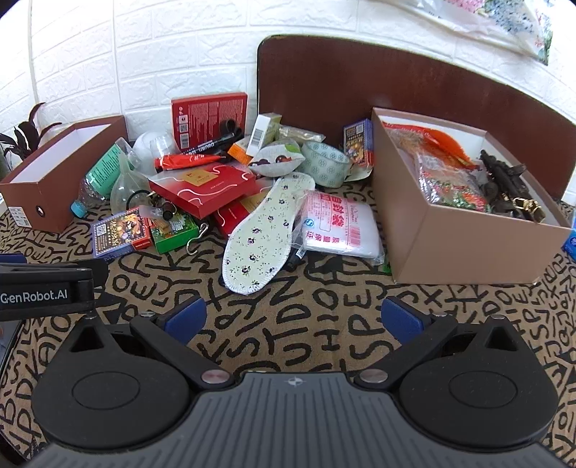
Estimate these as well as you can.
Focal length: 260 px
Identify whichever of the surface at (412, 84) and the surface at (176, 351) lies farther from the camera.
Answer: the surface at (412, 84)
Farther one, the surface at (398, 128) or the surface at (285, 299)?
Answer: the surface at (398, 128)
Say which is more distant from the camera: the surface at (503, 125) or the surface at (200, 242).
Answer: the surface at (503, 125)
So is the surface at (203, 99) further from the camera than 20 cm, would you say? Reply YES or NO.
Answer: YES
